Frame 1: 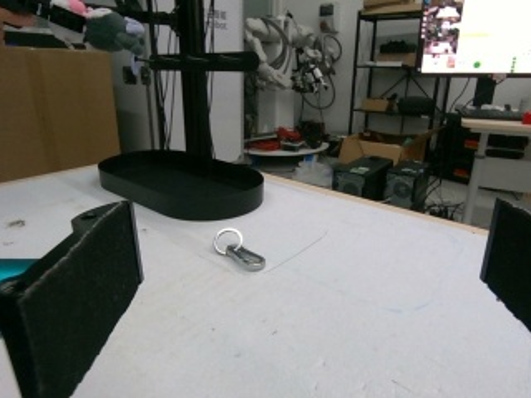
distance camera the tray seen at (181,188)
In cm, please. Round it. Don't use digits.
Fifty-six centimetres
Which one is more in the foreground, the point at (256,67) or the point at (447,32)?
The point at (256,67)
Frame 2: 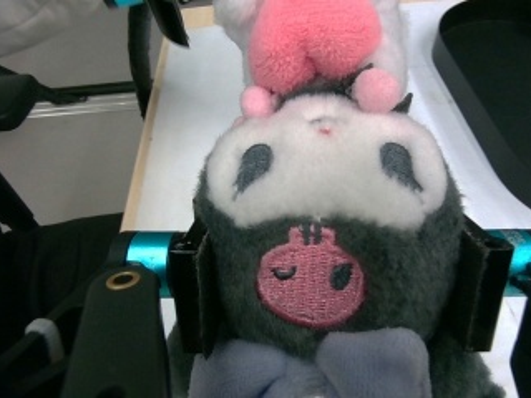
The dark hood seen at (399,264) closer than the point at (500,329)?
Yes
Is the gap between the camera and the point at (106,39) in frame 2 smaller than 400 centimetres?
Yes
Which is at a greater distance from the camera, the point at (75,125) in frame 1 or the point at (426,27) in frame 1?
The point at (75,125) in frame 1
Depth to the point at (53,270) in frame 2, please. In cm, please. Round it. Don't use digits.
Forty-three centimetres
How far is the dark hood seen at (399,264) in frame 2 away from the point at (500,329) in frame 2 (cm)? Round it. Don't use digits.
Twenty-two centimetres
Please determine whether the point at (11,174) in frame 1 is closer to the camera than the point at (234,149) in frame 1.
Yes
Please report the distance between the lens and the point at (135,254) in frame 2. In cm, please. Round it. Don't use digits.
Eight centimetres
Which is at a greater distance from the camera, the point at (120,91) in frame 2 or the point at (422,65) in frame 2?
The point at (120,91) in frame 2
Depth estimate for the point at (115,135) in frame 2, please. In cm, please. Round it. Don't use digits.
One hundred thirty-seven centimetres
